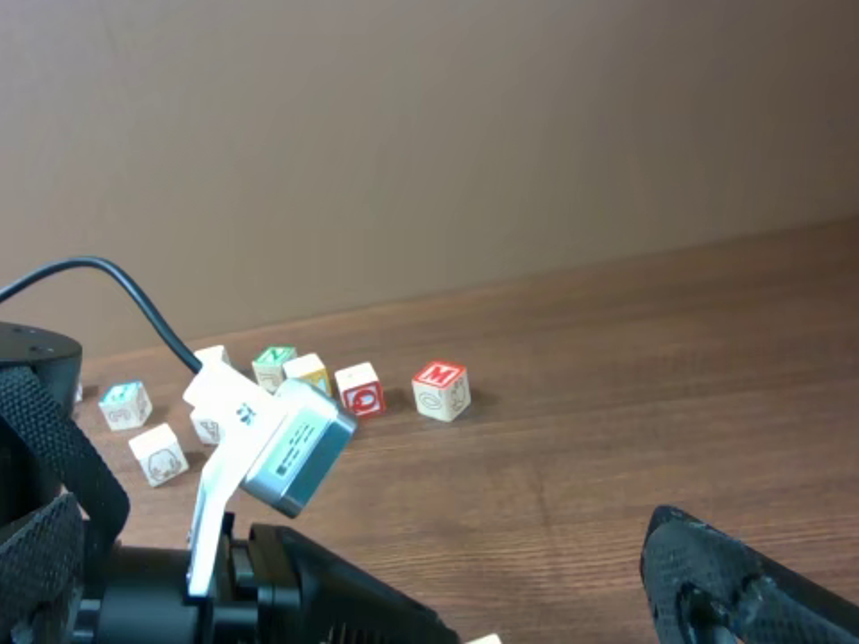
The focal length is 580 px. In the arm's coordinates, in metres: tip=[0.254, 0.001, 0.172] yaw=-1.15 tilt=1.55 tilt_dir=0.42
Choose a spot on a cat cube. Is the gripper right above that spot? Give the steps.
Cat cube: pixel (442, 394)
Spot straight below the gripper: below the picture
Gap right in the picture ≈ 0.024 m
Gap up in the picture ≈ 0.285 m
Picture right, in the arm's axes = (cos(yaw), sin(yaw)) = (cos(-1.15), sin(-1.15)) = (0.408, -0.913)
Picture up, in the arm's axes = (-sin(yaw), cos(yaw)) = (0.913, 0.408)
Move = gap right × picture right + gap up × picture up = 0.024 × (0.408, -0.913) + 0.285 × (0.913, 0.408) = (0.270, 0.094) m
New position = tip + move = (0.254, 0.001) + (0.270, 0.094) = (0.524, 0.095) m
Distance to move = √(0.270² + 0.094²) = 0.286 m
Lined up (within 0.02 m)? 0.286 ≥ 0.02, so no
